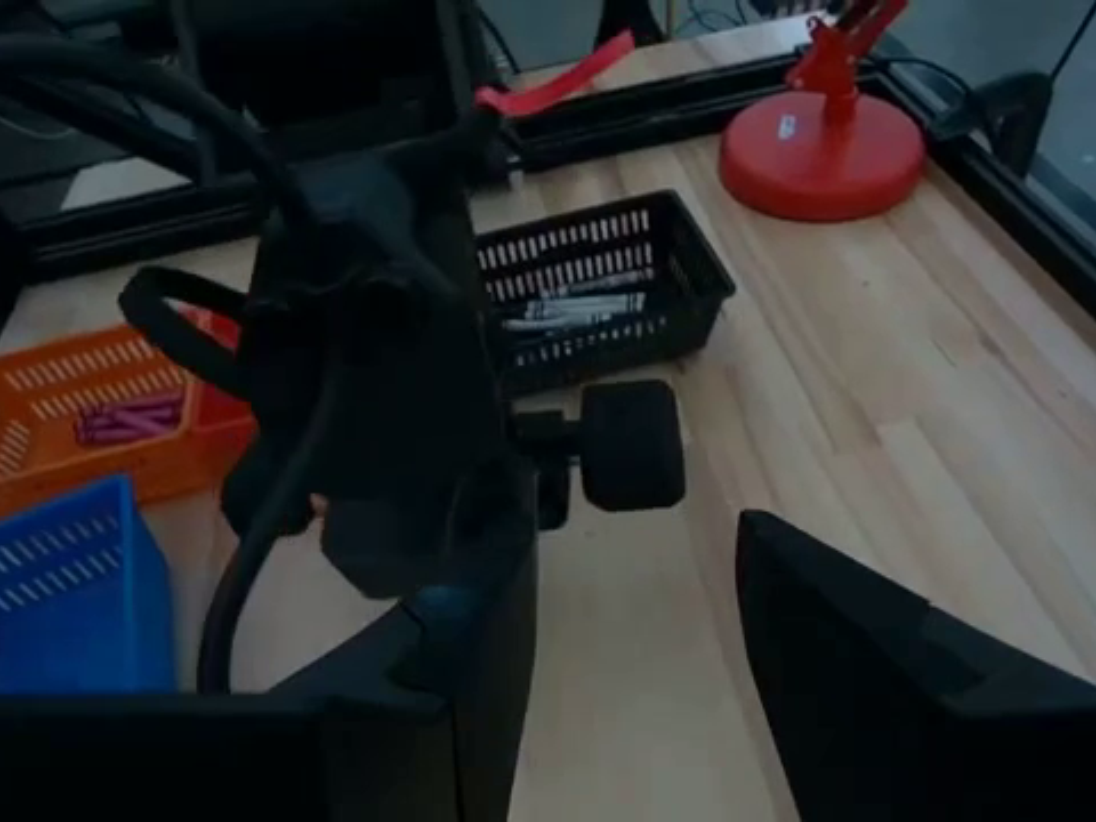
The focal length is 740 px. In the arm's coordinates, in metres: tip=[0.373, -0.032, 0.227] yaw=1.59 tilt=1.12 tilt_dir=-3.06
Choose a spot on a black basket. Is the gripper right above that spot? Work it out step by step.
Black basket: at (631, 236)
Spot straight below the gripper: below the picture
Offset right in the picture ≈ 0.007 m
Offset up in the picture ≈ 0.361 m
Picture right, in the arm's axes = (cos(yaw), sin(yaw)) = (cos(1.59), sin(1.59)) = (-0.019, 1.000)
Picture up, in the arm's axes = (-sin(yaw), cos(yaw)) = (-1.000, -0.019)
Move = offset right × picture right + offset up × picture up = 0.007 × (-0.019, 1.000) + 0.361 × (-1.000, -0.019) = (-0.361, 0.000) m
Goal = tip + move = (0.373, -0.032) + (-0.361, 0.000) = (0.012, -0.032) m
Distance to move = √((-0.361)² + 0.000²) = 0.361 m
Lined up (within 0.02 m)? 0.361 ≥ 0.02, so no
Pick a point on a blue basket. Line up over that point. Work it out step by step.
Blue basket: at (26, 608)
Spot straight below the gripper: below the picture
Offset right in the picture ≈ -0.325 m
Offset up in the picture ≈ 0.128 m
Picture right, in the arm's axes = (cos(yaw), sin(yaw)) = (cos(1.59), sin(1.59)) = (-0.019, 1.000)
Picture up, in the arm's axes = (-sin(yaw), cos(yaw)) = (-1.000, -0.019)
Move = offset right × picture right + offset up × picture up = -0.325 × (-0.019, 1.000) + 0.128 × (-1.000, -0.019) = (-0.122, -0.327) m
Goal = tip + move = (0.373, -0.032) + (-0.122, -0.327) = (0.251, -0.359) m
Distance to move = √((-0.122)² + (-0.327)²) = 0.349 m
Lined up already (within 0.02 m)? 0.349 ≥ 0.02, so no
